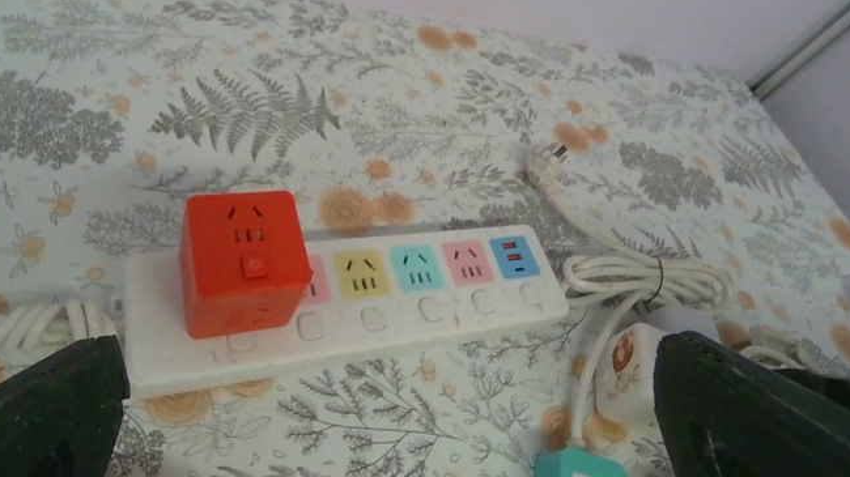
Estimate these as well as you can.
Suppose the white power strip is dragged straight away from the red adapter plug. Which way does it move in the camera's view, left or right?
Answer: right
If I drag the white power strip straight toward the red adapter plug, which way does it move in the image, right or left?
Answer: left
